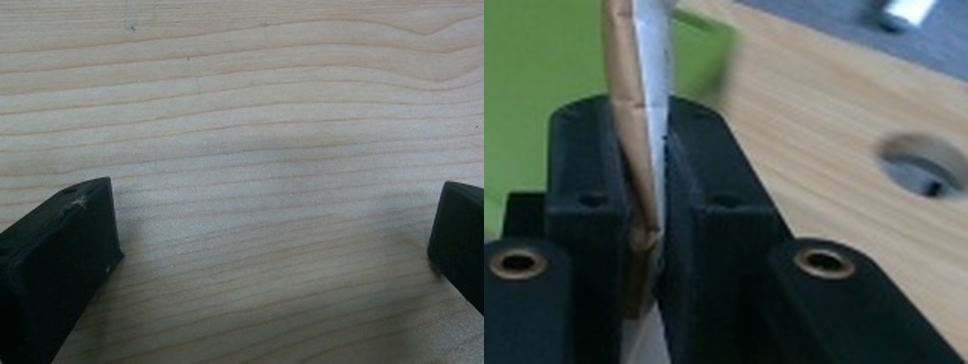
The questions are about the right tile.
Query: Out of the surface at (573, 134) and the surface at (520, 137), which is closer in? Reply in plain English.
Result: When the surface at (573, 134) and the surface at (520, 137) are compared by distance to the camera, the closer is the surface at (573, 134).
Query: Out of the surface at (953, 70) and the surface at (824, 89), which is closer in? Reply in plain English.
Result: When the surface at (953, 70) and the surface at (824, 89) are compared by distance to the camera, the closer is the surface at (824, 89).
Query: Out of the surface at (760, 36) and the surface at (567, 70), which is closer in? Reply in plain English.
Result: When the surface at (760, 36) and the surface at (567, 70) are compared by distance to the camera, the closer is the surface at (567, 70).
Query: distance the surface at (643, 17) and the surface at (520, 137)
Give it in cm. Reply in plain English.
Result: Measured point to point, the surface at (643, 17) and the surface at (520, 137) are 10.7 centimeters apart.
Query: I want to know how far the surface at (643, 17) is from the camera. Give it in cm. Reply in plain English.
Result: The distance between the lens and the surface at (643, 17) is 10.4 centimeters.
Query: Taking depth into account, what's the distance between the surface at (760, 36) and the surface at (824, 89)? Give it in cm. Reply in plain English.
Result: The distance separating the surface at (760, 36) and the surface at (824, 89) is roughly 6.3 centimeters.
Query: Estimate how far the surface at (567, 70) lies from the surface at (573, 134) in the physical scene. Give it in cm. Reply in plain English.
Result: The distance from the surface at (573, 134) to the surface at (567, 70) is 13.6 centimeters.
